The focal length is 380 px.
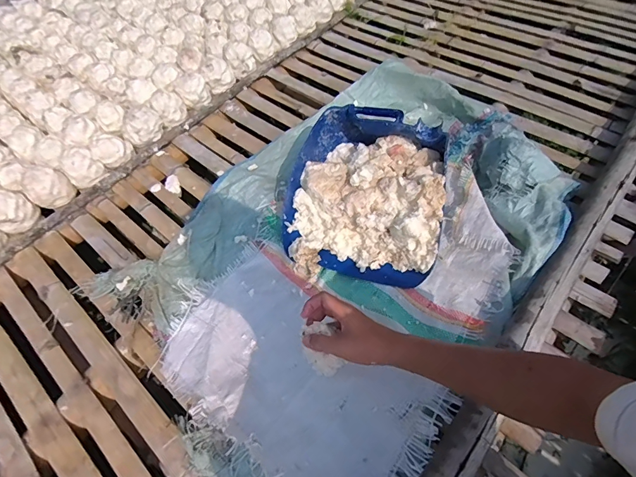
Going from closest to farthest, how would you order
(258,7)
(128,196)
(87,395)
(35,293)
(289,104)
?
1. (87,395)
2. (35,293)
3. (128,196)
4. (289,104)
5. (258,7)

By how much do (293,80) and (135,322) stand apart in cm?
76.6

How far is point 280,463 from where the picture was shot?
1.831 ft

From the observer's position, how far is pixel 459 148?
0.83m

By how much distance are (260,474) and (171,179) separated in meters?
0.68

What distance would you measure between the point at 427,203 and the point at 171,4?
44.20 inches

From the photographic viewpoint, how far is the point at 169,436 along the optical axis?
0.61m

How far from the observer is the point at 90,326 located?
2.507 feet

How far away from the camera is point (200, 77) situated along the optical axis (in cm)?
103.2

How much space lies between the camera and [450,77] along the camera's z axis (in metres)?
1.03

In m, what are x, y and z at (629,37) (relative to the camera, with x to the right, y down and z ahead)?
(0.858, -0.555, 0.967)

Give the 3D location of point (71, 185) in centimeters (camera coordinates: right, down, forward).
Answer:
(-56.4, -12.3, 94.0)

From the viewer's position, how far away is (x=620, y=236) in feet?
2.21

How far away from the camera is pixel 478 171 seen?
786mm

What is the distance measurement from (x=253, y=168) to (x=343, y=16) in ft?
2.27

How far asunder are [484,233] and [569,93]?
519 millimetres

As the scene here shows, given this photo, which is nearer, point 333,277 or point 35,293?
point 333,277

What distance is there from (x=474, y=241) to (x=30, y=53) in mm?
1317

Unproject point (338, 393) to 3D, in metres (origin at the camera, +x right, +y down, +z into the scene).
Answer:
(0.036, 0.251, 0.617)

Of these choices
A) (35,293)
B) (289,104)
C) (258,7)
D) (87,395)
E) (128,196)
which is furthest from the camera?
(258,7)

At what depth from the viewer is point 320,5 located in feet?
3.94

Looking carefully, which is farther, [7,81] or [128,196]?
[7,81]

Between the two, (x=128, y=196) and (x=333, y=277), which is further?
(x=128, y=196)
